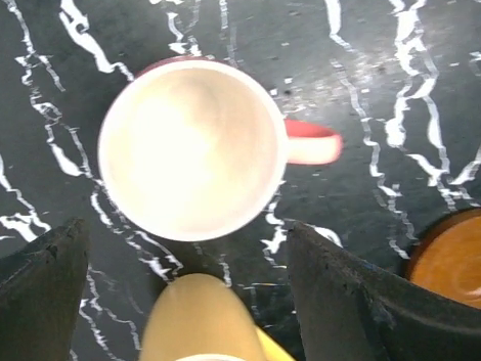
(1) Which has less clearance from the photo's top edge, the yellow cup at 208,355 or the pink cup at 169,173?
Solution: The pink cup
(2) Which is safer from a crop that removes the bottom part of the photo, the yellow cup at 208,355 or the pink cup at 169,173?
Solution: The pink cup
